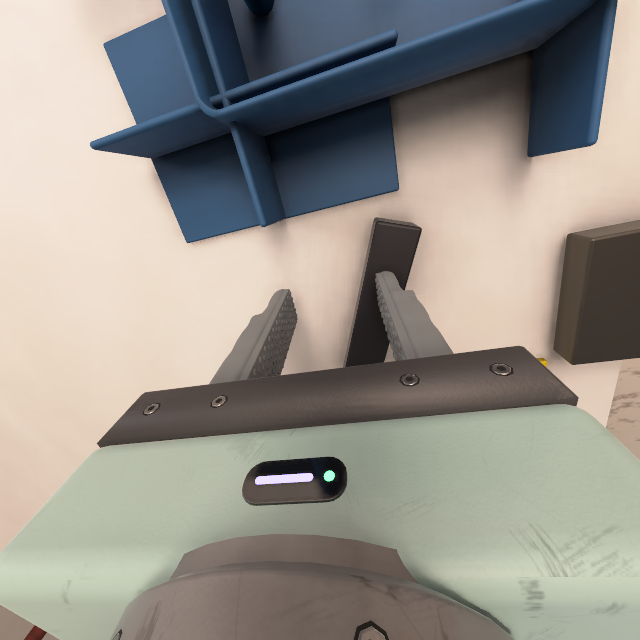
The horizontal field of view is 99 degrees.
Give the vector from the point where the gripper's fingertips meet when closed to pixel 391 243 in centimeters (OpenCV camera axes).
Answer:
(3.4, -3.2, -1.7)

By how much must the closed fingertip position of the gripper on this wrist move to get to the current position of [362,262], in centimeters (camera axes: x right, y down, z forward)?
(2.2, -2.7, 1.8)

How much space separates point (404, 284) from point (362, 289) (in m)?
0.027

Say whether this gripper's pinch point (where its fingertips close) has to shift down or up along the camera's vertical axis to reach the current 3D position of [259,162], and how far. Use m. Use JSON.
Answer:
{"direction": "up", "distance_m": 0.075}

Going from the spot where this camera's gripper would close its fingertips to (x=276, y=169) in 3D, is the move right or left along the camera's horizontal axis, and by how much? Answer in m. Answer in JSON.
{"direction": "left", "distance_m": 0.039}

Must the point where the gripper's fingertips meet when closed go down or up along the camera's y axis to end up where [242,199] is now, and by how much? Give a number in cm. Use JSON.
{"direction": "up", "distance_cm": 6.9}

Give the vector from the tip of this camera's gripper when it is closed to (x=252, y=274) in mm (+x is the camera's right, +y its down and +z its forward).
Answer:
(-63, -21, 33)

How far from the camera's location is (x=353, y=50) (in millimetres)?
116

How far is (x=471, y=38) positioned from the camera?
110 millimetres

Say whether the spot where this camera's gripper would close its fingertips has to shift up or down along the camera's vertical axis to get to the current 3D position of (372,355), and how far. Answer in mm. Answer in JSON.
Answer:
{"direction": "down", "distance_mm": 42}

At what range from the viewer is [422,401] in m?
0.060

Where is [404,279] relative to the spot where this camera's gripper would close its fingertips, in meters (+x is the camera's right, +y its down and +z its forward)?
(0.045, -0.011, -0.008)

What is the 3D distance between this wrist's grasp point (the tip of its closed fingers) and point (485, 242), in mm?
110

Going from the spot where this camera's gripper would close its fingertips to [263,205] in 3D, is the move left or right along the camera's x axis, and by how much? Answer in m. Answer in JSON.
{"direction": "left", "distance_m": 0.041}

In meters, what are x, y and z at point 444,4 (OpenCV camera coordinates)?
(0.063, -0.160, 0.139)

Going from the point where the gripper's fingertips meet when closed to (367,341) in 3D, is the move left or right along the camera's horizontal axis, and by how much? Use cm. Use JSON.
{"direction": "right", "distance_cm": 2.5}

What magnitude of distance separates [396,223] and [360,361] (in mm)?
100

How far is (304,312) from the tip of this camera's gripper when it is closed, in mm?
48

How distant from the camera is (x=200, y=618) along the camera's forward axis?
2.9 cm
